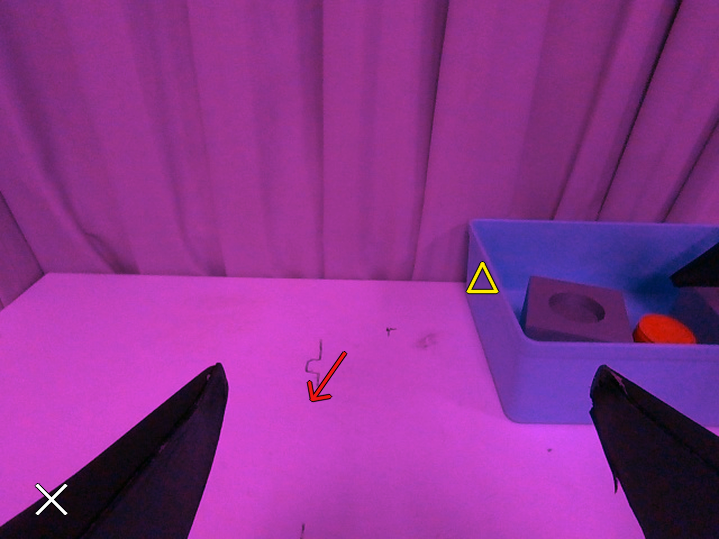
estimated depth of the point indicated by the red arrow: 43.3 cm
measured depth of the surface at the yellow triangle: 48.3 cm
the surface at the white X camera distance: 6.3 cm
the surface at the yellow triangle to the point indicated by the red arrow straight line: 21.8 cm
